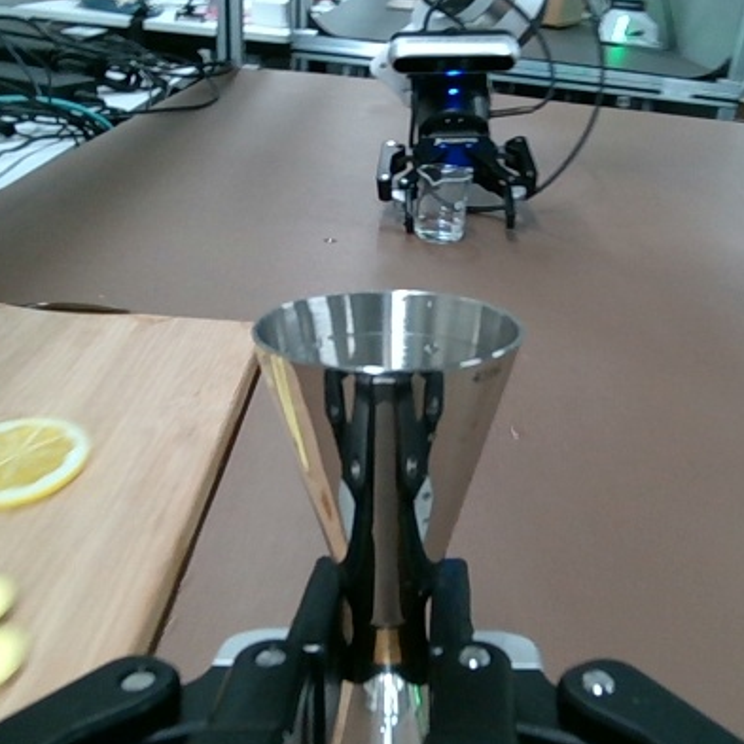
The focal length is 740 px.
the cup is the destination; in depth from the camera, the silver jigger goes farther
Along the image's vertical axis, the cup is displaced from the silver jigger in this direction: up.
